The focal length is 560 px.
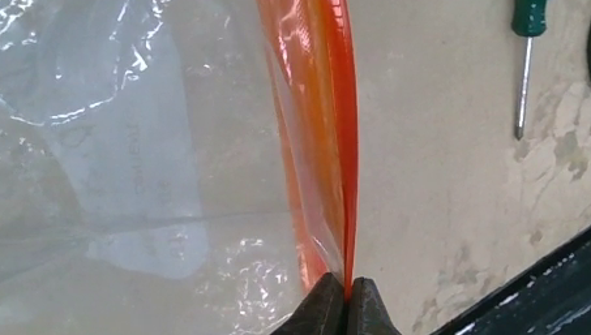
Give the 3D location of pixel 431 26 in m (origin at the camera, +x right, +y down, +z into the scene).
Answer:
(0.082, -0.084, 0.333)

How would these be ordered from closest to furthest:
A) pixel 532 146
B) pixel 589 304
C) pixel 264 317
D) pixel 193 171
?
pixel 193 171 < pixel 264 317 < pixel 532 146 < pixel 589 304

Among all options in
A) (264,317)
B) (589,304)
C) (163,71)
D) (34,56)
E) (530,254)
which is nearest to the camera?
(34,56)

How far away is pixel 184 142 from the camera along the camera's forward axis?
0.986 feet

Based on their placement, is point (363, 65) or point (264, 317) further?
point (264, 317)

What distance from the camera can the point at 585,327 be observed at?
18.74 inches

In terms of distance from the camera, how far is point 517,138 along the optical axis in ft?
1.256

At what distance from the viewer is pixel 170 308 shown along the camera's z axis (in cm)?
32.6

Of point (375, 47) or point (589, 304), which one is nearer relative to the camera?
point (375, 47)

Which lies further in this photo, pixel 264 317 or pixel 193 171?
pixel 264 317

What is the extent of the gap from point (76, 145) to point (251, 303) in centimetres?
13.5

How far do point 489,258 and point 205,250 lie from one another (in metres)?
0.217

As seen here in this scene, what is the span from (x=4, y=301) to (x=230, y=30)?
0.172 m

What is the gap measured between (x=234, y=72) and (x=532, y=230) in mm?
267

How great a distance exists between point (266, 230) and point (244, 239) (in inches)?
0.54

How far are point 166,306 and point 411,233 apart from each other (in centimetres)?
16.2

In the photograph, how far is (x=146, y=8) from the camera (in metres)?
0.275

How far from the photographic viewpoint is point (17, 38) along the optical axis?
26.1 centimetres

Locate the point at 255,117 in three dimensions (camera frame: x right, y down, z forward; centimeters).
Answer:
(-2.0, -2.6, 31.0)

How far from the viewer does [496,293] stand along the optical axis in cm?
43.3

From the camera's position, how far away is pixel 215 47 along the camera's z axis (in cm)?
29.2

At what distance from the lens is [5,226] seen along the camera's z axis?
28.2 centimetres

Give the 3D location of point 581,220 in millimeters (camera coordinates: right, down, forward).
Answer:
(238, 44, 439)
